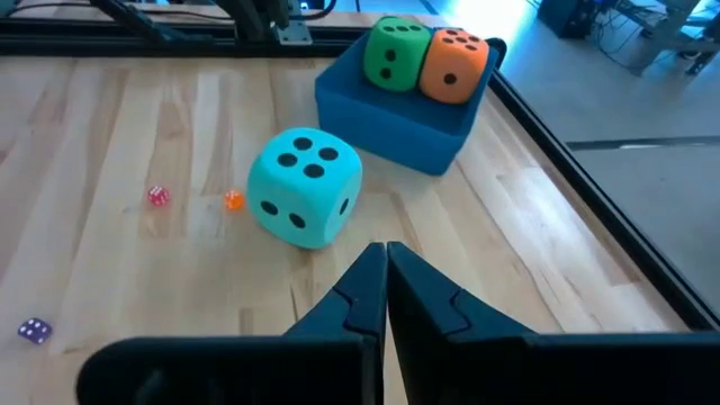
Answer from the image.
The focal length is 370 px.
A curtain is lowered over the photo from its top edge. Which of the small red die at [159, 195] or the orange die at [456, 60] gets covered first?
A) the orange die
B) the small red die
A
If the arm reached for the image centre instead of the small red die at [159, 195], which way would it be off from the small red die at [159, 195], left or right?
A) right
B) left
A
Passing an item from the spot of the small red die at [159, 195] to the spot of the teal die at [306, 170], which image direction does it move: right or left?
A) right
B) left
A
Sweeping the orange die at [456, 60] away from the teal die at [306, 170] means moving it which way in the image, right or left?
A) right
B) left
A
